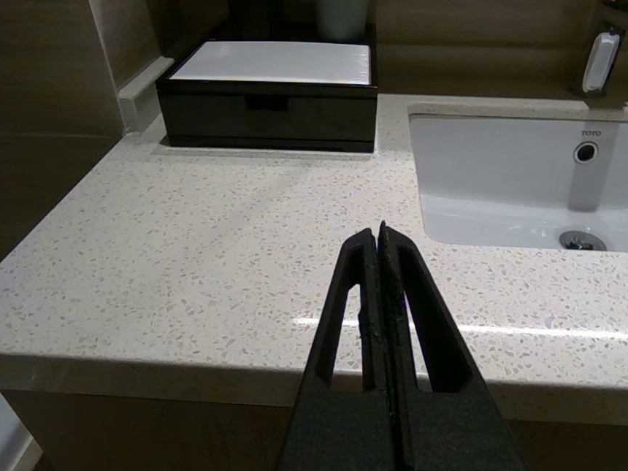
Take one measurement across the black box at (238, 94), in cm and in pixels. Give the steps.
Physical size ≈ 21.2 cm
Opposite edges: (158, 98), (376, 88)
Apparent size = √((376 − 158)² + (98 − 88)²) = 218 px
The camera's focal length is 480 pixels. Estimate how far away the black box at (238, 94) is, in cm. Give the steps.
Distance from the camera = focal length × physical size / apparent size = 480 × 21.2 / 218 = 46.7 cm
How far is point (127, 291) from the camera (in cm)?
32.8
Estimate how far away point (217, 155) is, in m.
0.480
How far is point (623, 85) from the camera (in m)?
0.642
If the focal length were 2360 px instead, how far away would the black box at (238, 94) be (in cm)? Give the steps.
Distance from the camera = focal length × physical size / apparent size = 2360 × 21.2 / 218 = 229.5 cm
